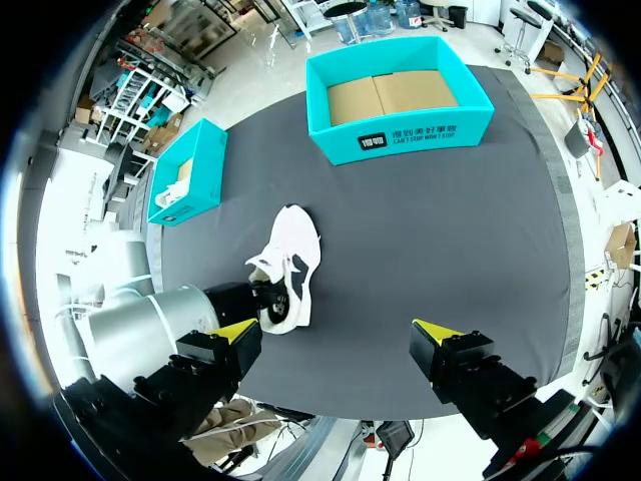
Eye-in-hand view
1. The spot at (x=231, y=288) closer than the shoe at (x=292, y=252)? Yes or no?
Yes.
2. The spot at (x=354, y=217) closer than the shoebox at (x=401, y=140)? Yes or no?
No.
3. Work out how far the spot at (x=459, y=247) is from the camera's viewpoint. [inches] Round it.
15 in.
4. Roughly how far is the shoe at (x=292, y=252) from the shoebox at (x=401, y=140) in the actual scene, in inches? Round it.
13 in.
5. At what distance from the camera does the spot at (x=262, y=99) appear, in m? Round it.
1.68 m.
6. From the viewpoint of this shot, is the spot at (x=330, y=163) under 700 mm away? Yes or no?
Yes.
